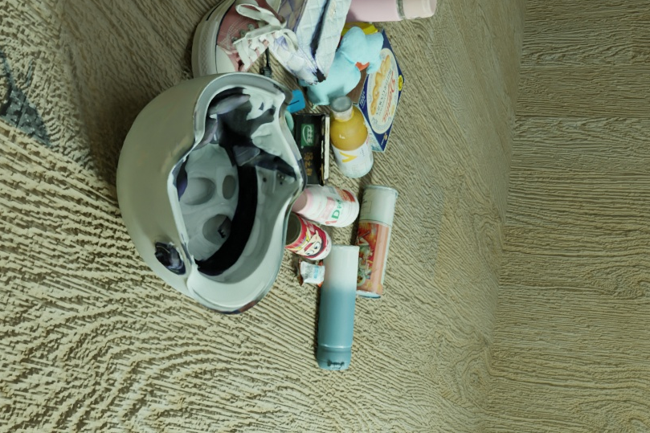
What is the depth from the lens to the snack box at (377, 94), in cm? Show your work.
Opposite edges: (360, 22), (384, 151)
Physical span across the line of sight ~ 25.9 cm
Span in the image = sqrt((384 - 360)**2 + (151 - 22)**2) = 131 px
Focal length ~ 740 px
Distance = focal length * physical span / span in the image = 740 * 25.9 / 131 = 146.3 cm
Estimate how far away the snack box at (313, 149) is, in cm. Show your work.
Opposite edges: (311, 113), (312, 184)
Physical span across the line of sight ~ 11.3 cm
Span in the image = sqrt((312 - 311)**2 + (184 - 113)**2) = 71 px
Distance = focal length * physical span / span in the image = 740 * 11.3 / 71 = 117.8 cm
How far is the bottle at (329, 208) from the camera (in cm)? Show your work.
Opposite edges: (298, 196), (358, 215)
Physical span across the line of sight ~ 10.2 cm
Span in the image = sqrt((358 - 298)**2 + (215 - 196)**2) = 63 px
Distance = focal length * physical span / span in the image = 740 * 10.2 / 63 = 119.8 cm
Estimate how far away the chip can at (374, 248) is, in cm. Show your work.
Opposite edges: (381, 185), (363, 296)
Physical span across the line of sight ~ 22.0 cm
Span in the image = sqrt((381 - 363)**2 + (296 - 185)**2) = 112 px
Distance = focal length * physical span / span in the image = 740 * 22.0 / 112 = 145.4 cm
